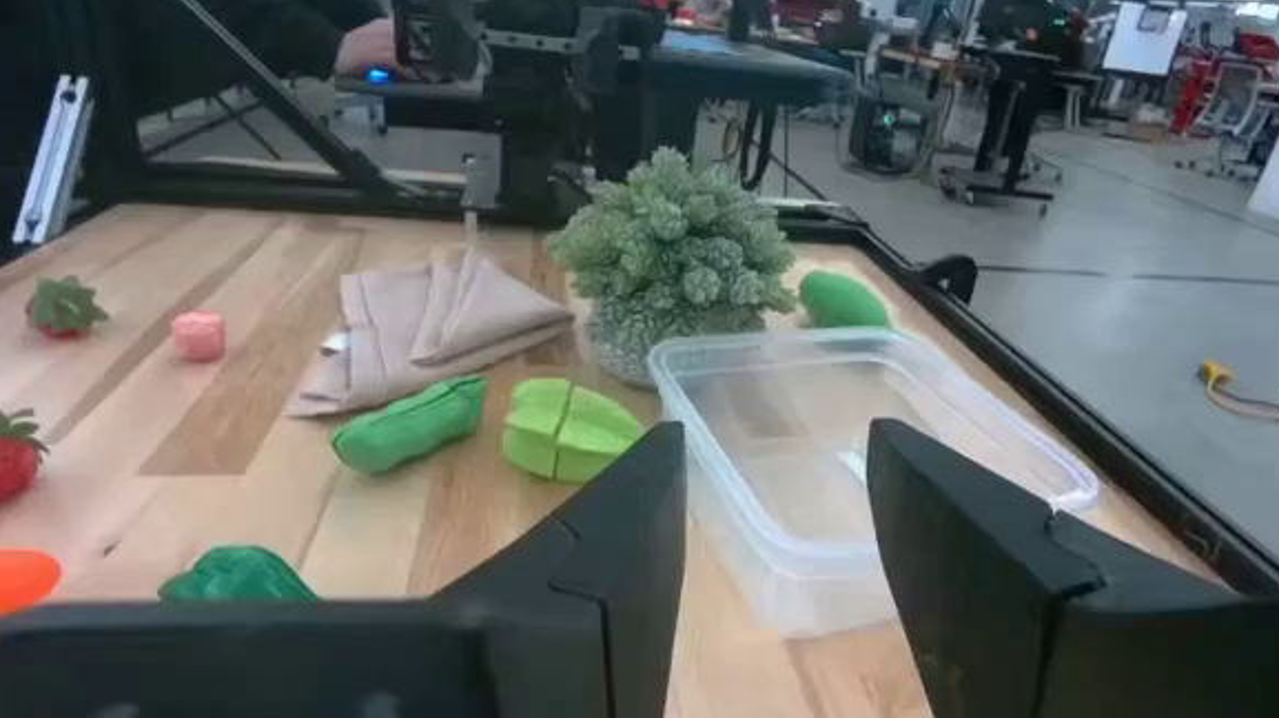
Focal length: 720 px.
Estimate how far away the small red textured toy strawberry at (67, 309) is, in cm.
43.9
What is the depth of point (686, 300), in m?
0.410
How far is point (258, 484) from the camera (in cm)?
34.4
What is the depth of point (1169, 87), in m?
5.320
